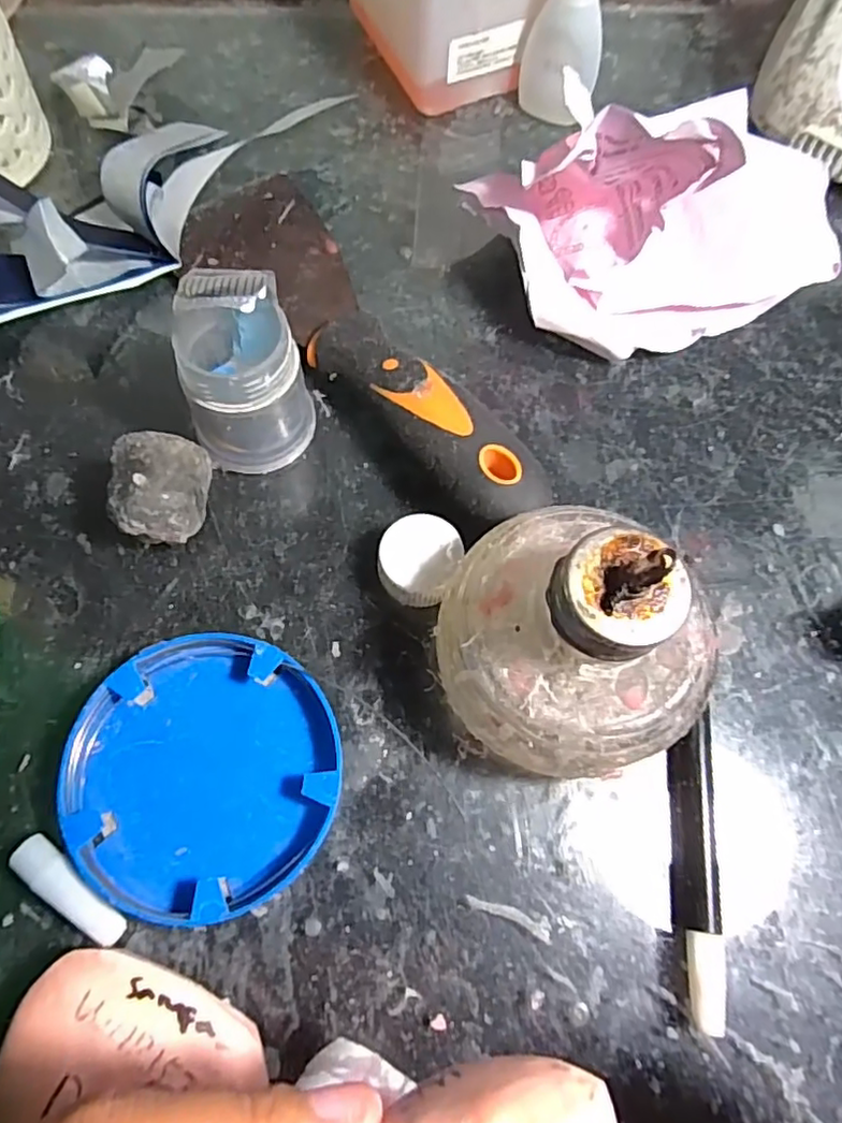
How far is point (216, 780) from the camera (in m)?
0.189
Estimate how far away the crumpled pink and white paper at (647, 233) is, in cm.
24.6
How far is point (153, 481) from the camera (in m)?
0.207
